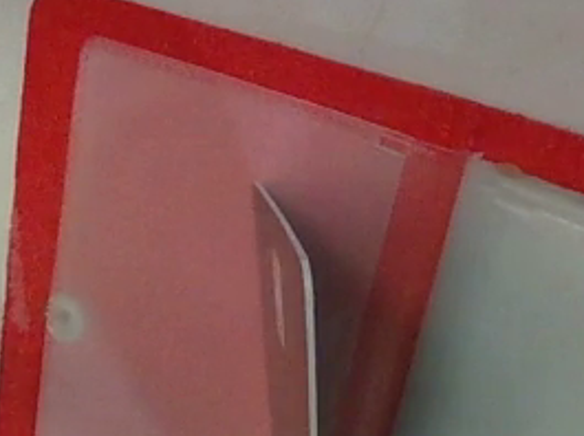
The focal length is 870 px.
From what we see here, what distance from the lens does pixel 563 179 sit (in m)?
0.11

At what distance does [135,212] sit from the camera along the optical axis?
0.463 feet

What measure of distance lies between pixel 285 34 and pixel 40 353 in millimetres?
79

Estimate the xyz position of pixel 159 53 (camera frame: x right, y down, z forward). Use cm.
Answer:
(-2.0, -2.4, 13.2)

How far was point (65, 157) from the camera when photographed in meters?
0.15

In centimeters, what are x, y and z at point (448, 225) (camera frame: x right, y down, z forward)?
(2.1, 0.1, 11.5)

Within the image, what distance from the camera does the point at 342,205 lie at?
12.2cm

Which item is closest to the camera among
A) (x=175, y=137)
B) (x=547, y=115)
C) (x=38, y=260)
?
(x=547, y=115)

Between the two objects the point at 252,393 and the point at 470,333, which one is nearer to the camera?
the point at 470,333

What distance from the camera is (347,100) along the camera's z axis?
118 mm

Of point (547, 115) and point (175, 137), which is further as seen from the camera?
point (175, 137)

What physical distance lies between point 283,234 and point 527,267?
35mm

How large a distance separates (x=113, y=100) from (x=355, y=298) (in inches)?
1.97

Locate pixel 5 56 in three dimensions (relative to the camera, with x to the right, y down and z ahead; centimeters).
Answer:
(-4.8, -2.7, 14.9)

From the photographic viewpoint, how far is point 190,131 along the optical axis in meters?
0.13

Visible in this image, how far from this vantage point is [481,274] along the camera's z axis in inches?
4.49

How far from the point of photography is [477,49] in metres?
0.11

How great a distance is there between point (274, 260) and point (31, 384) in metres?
0.06

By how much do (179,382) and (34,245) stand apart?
0.04 m

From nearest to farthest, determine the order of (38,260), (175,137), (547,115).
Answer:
1. (547,115)
2. (175,137)
3. (38,260)

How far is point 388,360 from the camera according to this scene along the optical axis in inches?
4.85
